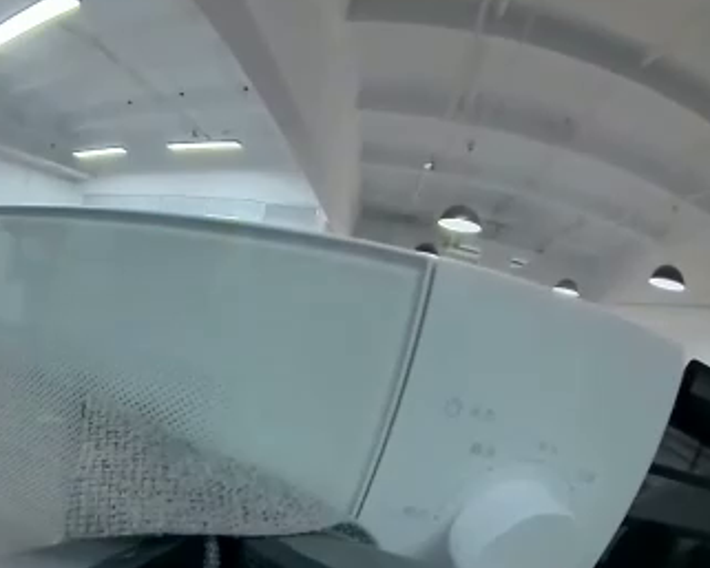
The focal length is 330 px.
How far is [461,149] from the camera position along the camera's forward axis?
15.259ft

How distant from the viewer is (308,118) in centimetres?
240.6

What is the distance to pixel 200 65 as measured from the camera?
3633 mm

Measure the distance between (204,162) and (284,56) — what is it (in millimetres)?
4044

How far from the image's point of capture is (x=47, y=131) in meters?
4.255

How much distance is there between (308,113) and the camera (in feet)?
7.891

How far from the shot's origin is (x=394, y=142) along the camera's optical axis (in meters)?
4.866

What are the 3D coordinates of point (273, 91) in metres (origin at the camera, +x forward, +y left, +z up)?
(1.931, 0.412, 1.172)

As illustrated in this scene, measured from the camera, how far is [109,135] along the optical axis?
4704mm

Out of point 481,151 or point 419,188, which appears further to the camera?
point 419,188

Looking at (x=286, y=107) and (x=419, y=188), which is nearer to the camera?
(x=286, y=107)

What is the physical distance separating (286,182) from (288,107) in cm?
338.6

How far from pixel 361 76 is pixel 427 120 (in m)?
0.966

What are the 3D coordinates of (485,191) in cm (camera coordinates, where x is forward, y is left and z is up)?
(550.0, -203.9, 143.4)

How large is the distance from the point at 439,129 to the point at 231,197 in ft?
10.959

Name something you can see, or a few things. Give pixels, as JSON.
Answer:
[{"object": "grey woven cloth", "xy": [180, 454]}]

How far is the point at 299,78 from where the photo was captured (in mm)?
2044
